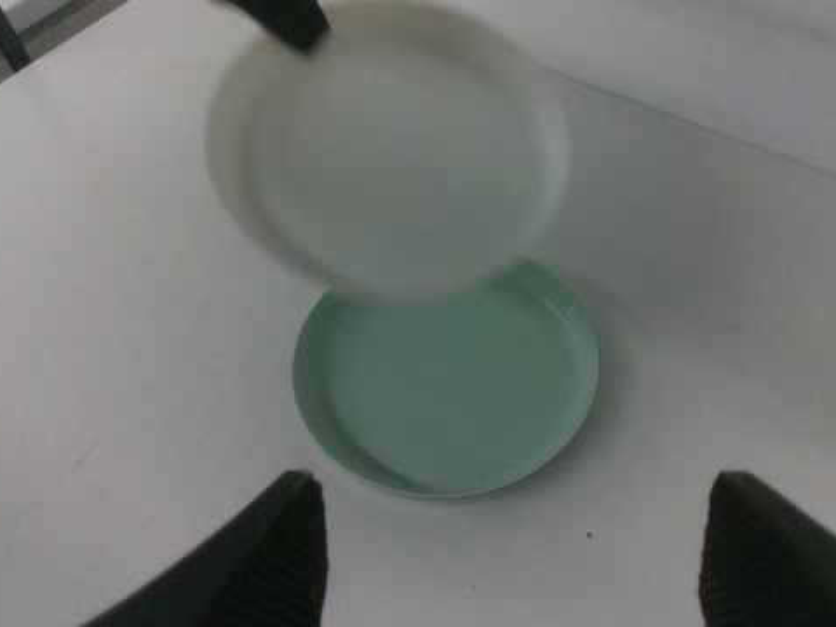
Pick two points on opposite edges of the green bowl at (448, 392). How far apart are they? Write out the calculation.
Actual span ≈ 17.9 cm
Opposite edges: (301, 412), (598, 363)
Span in the image = sqrt((598 - 301)^2 + (412 - 363)^2) = 301 px
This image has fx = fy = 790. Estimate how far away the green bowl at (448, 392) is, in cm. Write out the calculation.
Depth = focal length * actual span / span in the image = 790 * 17.9 / 301 = 47.0 cm
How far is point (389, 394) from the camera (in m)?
0.478
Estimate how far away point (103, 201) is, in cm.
60.8
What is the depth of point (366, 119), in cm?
42.6
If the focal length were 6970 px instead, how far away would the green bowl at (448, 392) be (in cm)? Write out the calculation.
Depth = focal length * actual span / span in the image = 6970 * 17.9 / 301 = 414.5 cm
